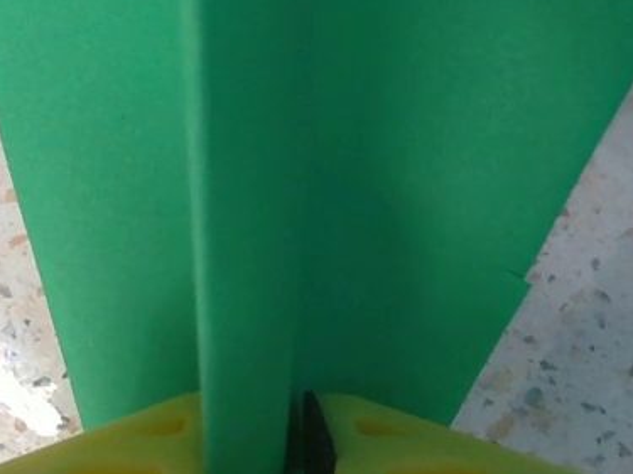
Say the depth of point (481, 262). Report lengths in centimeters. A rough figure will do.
10 centimeters
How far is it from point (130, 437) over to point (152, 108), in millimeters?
43 millimeters
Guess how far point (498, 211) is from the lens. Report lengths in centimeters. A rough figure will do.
10 centimeters
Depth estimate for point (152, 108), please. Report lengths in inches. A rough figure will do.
4 inches
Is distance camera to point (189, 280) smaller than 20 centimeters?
yes
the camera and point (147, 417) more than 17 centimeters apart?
no
